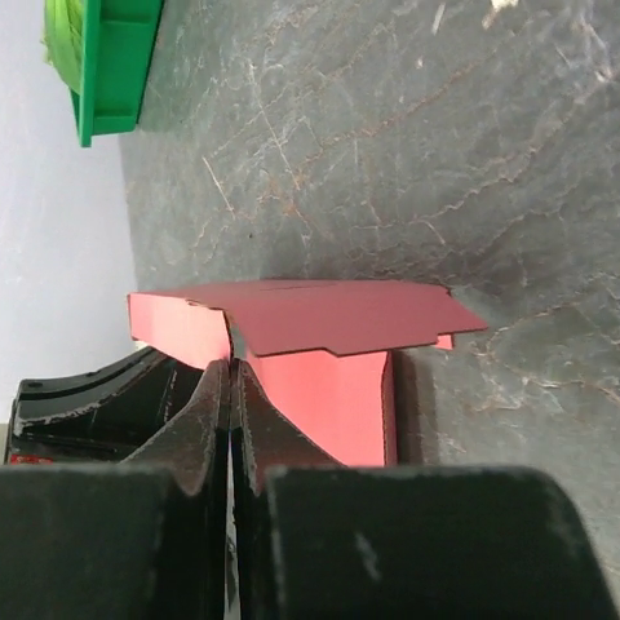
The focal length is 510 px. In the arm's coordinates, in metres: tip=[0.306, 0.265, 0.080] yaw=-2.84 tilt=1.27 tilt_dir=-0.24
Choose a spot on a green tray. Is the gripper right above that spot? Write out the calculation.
Green tray: pixel (119, 26)
Spot straight below the gripper: (433, 335)
Gap right in the picture ≈ -0.327 m
Gap up in the picture ≈ 0.140 m
Picture right, in the arm's axes = (cos(yaw), sin(yaw)) = (cos(-2.84), sin(-2.84)) = (-0.955, -0.297)
Picture up, in the arm's axes = (-sin(yaw), cos(yaw)) = (0.297, -0.955)
Move = gap right * picture right + gap up * picture up = -0.327 * (-0.955, -0.297) + 0.140 * (0.297, -0.955) = (0.354, -0.037) m
New position = tip + move = (0.306, 0.265) + (0.354, -0.037) = (0.660, 0.228) m
Distance to move = sqrt(0.354^2 + (-0.037)^2) = 0.356 m
Lined up (within 0.02 m)? 0.356 >= 0.02, so no
